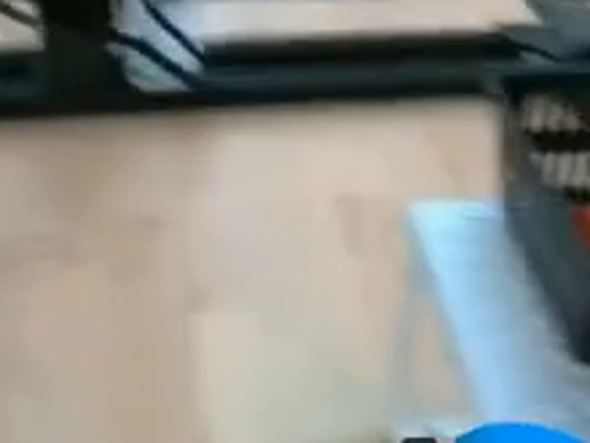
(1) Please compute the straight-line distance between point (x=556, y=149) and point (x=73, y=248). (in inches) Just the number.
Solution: 12.4
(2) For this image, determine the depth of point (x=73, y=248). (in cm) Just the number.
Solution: 53.5
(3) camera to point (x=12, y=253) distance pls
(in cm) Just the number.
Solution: 53.1
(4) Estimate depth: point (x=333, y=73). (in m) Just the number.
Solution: 0.684
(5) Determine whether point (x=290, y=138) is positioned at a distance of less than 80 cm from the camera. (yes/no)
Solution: Yes.
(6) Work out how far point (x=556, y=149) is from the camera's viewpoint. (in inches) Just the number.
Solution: 12.9
